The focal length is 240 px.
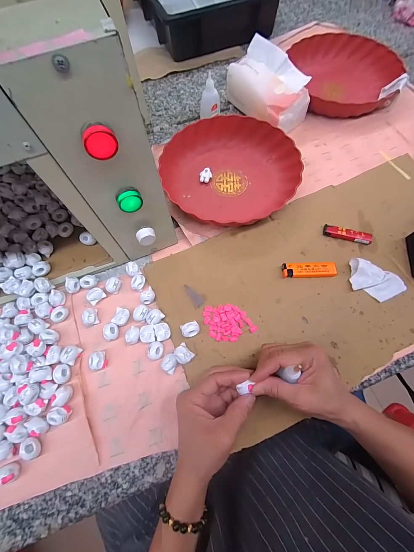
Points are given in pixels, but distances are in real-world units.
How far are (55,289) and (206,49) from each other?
67.7cm

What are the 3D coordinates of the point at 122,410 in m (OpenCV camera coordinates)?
(-0.113, 0.180, 0.323)

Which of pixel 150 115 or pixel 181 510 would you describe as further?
pixel 150 115

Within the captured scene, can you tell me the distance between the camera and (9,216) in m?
0.396

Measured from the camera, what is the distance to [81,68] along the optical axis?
0.170m

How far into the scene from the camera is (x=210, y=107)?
501 millimetres

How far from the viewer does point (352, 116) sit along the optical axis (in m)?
0.504

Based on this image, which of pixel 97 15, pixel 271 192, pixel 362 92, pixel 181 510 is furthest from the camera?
pixel 362 92

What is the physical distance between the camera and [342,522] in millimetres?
221

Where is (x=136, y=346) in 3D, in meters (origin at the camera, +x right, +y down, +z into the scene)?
(-0.103, 0.105, 0.356)

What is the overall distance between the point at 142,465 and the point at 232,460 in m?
0.125

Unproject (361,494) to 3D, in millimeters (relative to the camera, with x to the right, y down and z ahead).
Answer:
(148, 210, 233)

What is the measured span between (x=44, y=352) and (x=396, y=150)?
2.313 feet

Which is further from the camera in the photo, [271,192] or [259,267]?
[271,192]

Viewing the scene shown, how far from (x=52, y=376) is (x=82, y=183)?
256mm

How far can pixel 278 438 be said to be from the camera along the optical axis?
1.089 feet

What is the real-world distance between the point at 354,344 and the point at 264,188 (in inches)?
11.72

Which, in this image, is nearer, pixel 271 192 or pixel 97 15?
pixel 97 15

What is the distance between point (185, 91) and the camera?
582 mm

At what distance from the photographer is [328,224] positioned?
1.354ft

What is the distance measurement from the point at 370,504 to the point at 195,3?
3.810 ft

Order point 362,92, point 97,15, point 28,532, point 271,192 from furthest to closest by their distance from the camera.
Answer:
1. point 362,92
2. point 271,192
3. point 28,532
4. point 97,15

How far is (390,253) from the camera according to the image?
0.397m
